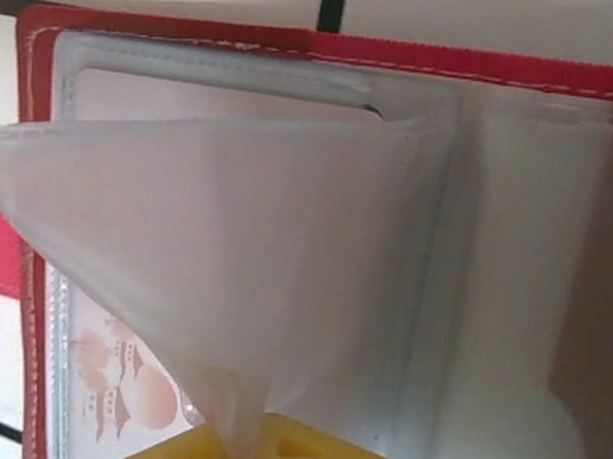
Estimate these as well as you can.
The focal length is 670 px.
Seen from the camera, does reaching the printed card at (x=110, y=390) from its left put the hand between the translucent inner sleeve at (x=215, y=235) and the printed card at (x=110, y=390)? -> no
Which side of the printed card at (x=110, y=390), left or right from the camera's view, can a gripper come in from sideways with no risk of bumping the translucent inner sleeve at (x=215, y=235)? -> left
